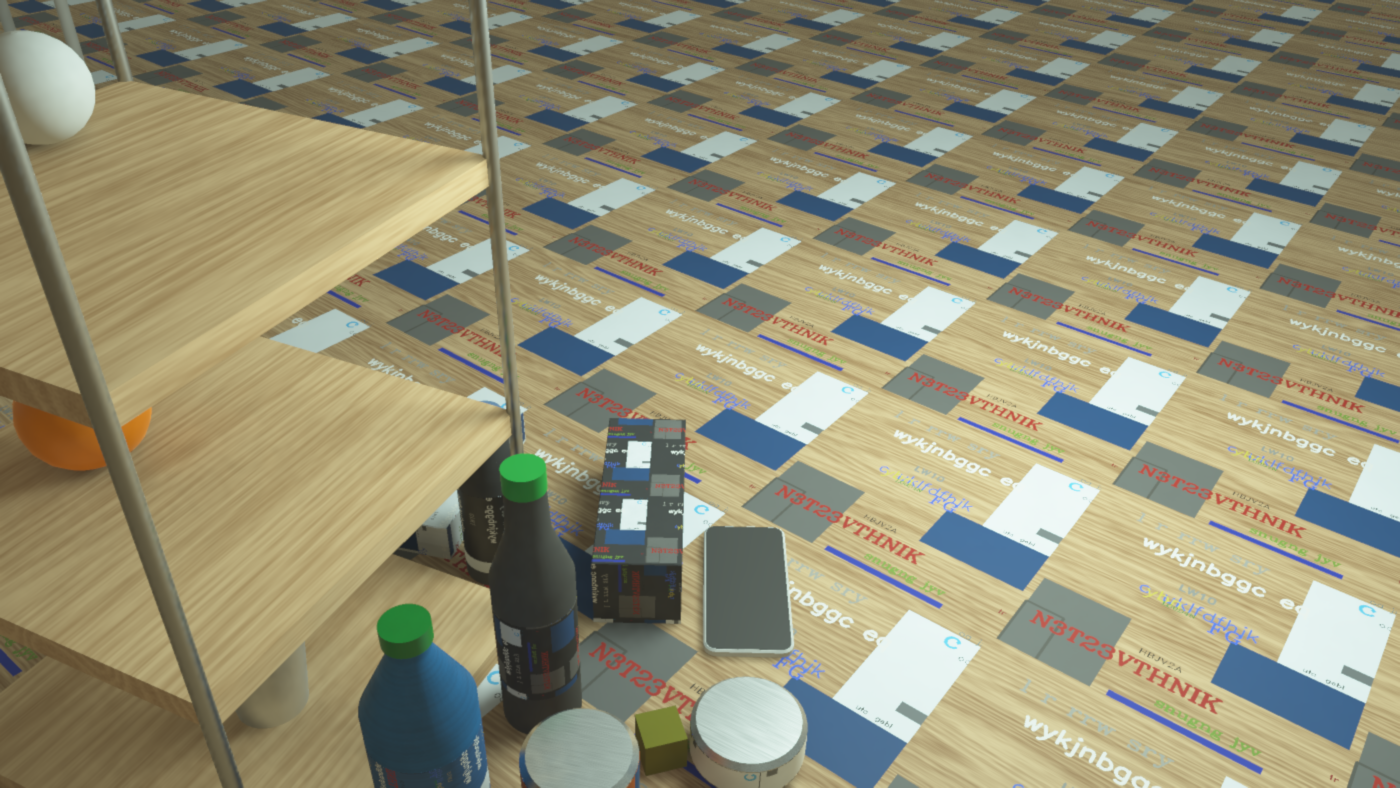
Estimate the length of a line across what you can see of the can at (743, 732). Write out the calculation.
True span ≈ 8.3 cm
Endpoints: (690, 732), (806, 732)
Span in pixels = 806 - 690 = 116 px
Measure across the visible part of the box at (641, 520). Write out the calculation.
True span ≈ 7.2 cm
Endpoints: (597, 519), (683, 521)
Span in pixels = √((683 - 597)² + (521 - 519)²) = 86 px
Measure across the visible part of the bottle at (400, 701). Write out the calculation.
True span ≈ 6.8 cm
Endpoints: (358, 707), (477, 691)
Span in pixels = √((477 - 358)² + (707 - 691)²) = 120 px
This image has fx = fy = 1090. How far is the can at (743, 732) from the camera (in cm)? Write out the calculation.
Depth = focal length · true span / span in pixels = 1090 · 8.3 / 116 = 78.0 cm
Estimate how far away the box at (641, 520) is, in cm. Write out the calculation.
Depth = focal length · true span / span in pixels = 1090 · 7.2 / 86 = 91.3 cm
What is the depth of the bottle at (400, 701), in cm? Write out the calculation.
Depth = focal length · true span / span in pixels = 1090 · 6.8 / 120 = 61.8 cm
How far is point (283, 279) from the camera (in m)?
0.541
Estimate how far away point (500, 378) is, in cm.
120.3
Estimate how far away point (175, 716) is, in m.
0.795
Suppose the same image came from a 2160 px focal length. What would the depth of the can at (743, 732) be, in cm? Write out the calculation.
Depth = focal length · true span / span in pixels = 2160 · 8.3 / 116 = 154.6 cm
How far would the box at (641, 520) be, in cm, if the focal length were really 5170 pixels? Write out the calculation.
Depth = focal length · true span / span in pixels = 5170 · 7.2 / 86 = 432.8 cm
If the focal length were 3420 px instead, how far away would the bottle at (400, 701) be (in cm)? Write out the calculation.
Depth = focal length · true span / span in pixels = 3420 · 6.8 / 120 = 193.8 cm
